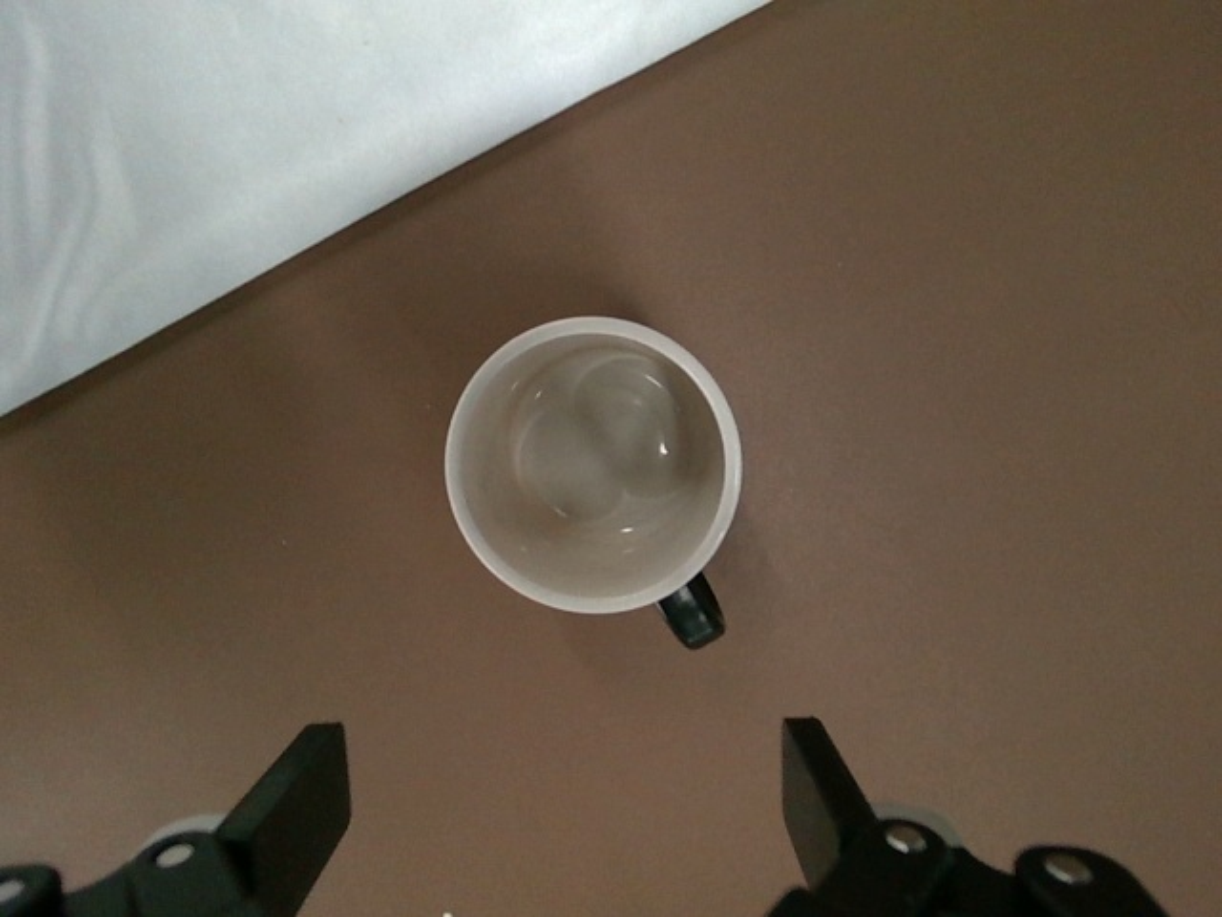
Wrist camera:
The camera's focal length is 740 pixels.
Can you estimate how wide the cup @ (592, 444) actually is?
roughly 3.8 inches
Depth estimate for the cup @ (592, 444), please.
roughly 12.7 inches
